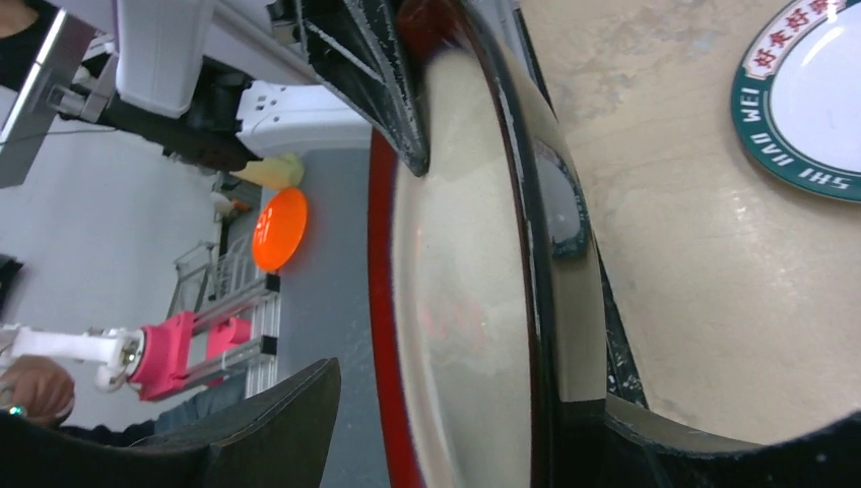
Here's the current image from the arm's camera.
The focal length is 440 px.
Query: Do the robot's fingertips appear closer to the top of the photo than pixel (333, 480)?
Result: Yes.
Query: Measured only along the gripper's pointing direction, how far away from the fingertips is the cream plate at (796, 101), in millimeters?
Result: The cream plate at (796, 101) is 238 millimeters ahead.
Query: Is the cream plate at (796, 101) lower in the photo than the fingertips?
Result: No.
